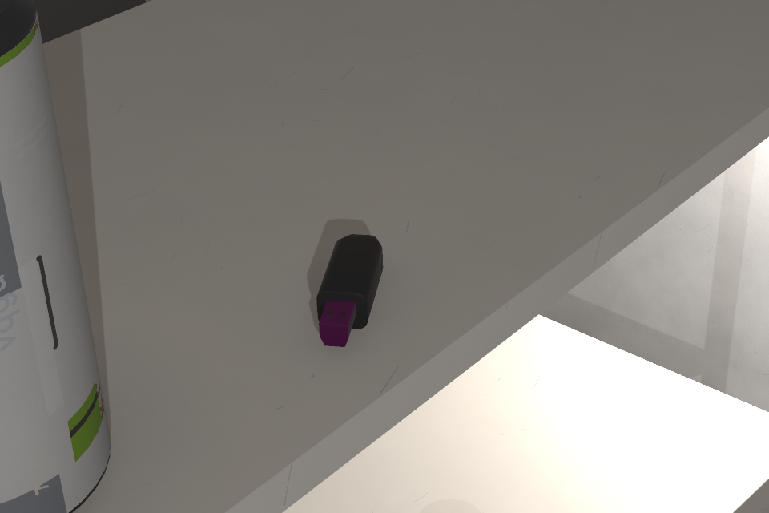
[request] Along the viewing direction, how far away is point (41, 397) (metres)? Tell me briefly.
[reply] Somewhere near 0.300 meters.
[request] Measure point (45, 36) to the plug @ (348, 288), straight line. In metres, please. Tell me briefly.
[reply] My estimate is 0.727 meters.
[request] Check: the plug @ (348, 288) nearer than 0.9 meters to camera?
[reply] Yep
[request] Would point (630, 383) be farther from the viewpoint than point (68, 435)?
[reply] Yep
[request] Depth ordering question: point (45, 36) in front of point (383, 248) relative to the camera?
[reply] Nope
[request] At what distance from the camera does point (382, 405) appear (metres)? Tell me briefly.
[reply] Around 0.363 meters.
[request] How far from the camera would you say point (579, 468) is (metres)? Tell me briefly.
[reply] Its depth is about 0.684 meters.
